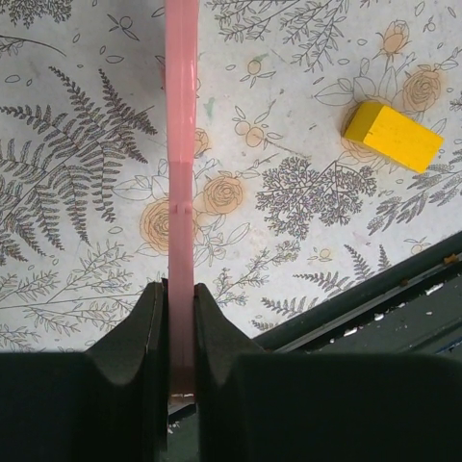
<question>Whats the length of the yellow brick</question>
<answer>The longest side of the yellow brick is approximately 0.057 m.</answer>
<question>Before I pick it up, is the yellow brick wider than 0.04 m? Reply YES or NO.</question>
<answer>NO</answer>
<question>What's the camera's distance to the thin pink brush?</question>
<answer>The depth at the thin pink brush is 0.123 m.</answer>
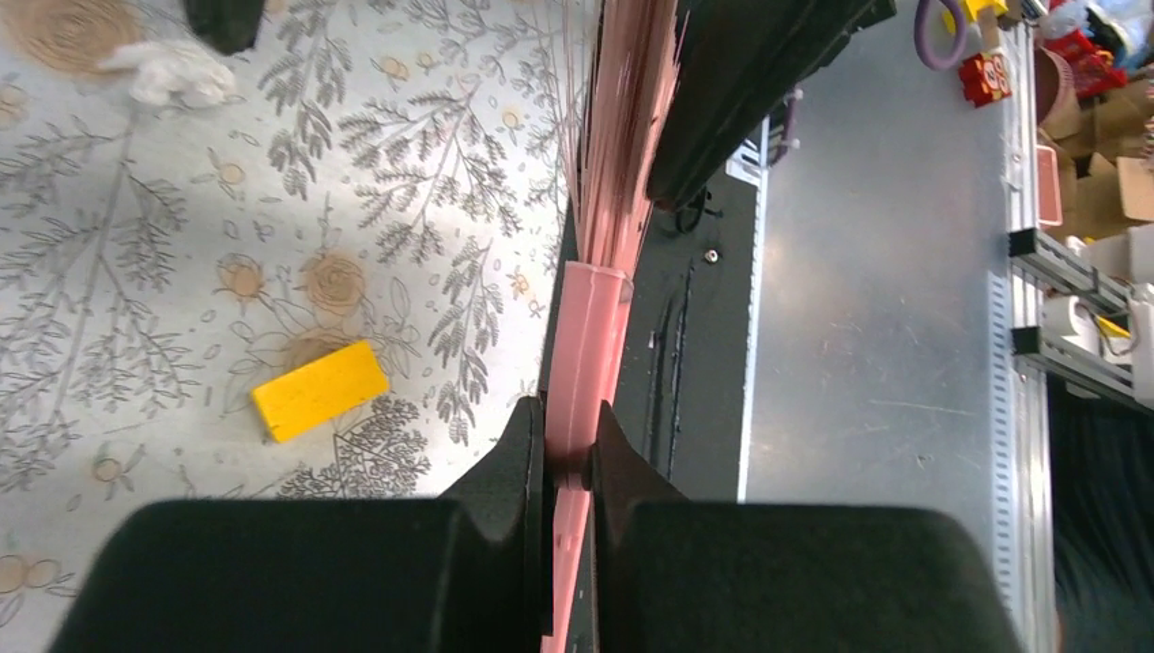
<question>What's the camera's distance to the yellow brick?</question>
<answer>The depth at the yellow brick is 0.246 m.</answer>
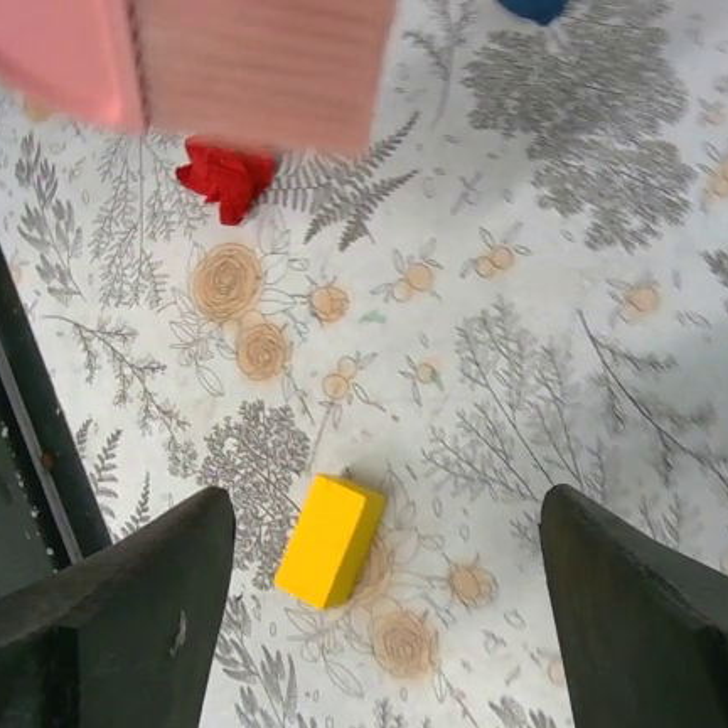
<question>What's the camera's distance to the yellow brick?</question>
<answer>The depth at the yellow brick is 0.294 m.</answer>
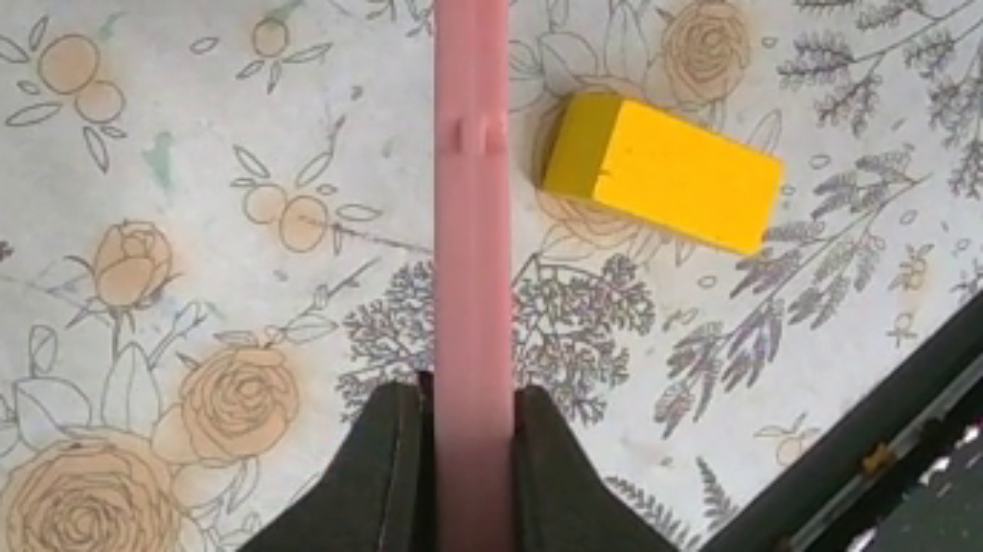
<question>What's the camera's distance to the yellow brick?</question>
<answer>The depth at the yellow brick is 0.290 m.</answer>
